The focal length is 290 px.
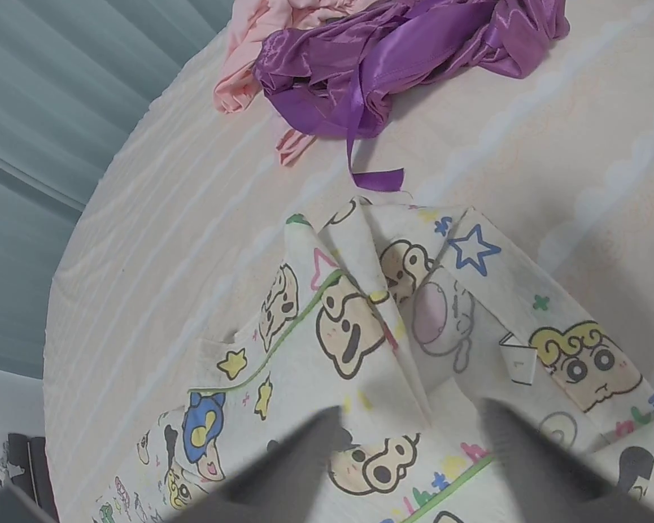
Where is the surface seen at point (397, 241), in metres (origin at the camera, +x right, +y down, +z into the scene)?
(0.035, -0.010, 0.143)

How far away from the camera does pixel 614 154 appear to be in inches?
3.99

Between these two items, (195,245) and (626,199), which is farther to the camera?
(195,245)

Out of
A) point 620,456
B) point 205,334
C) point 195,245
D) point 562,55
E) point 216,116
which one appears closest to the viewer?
point 620,456

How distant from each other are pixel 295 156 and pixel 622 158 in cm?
23.8

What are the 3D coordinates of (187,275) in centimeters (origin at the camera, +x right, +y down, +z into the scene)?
(-14.2, 1.4, 29.4)

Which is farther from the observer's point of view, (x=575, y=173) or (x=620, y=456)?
(x=575, y=173)

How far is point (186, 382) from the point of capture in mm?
242

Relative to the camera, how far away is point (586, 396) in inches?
3.16

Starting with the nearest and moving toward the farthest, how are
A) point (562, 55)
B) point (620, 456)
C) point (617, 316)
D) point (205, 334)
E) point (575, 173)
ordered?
point (620, 456) → point (617, 316) → point (575, 173) → point (562, 55) → point (205, 334)

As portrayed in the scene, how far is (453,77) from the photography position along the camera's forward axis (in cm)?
18.3

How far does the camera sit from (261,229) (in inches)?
9.60

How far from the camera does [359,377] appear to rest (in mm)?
112

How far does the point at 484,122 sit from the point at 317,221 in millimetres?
131

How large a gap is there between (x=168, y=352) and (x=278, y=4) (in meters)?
0.40

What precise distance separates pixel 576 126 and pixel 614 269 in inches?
3.53

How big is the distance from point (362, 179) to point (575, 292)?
146mm

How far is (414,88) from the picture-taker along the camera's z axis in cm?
20.2

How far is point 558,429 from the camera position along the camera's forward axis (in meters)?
0.08

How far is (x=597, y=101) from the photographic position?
0.11 metres

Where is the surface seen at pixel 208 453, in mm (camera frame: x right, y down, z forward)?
(-76, 111, 156)

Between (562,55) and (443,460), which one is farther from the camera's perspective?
(562,55)

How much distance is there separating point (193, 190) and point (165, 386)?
224 mm
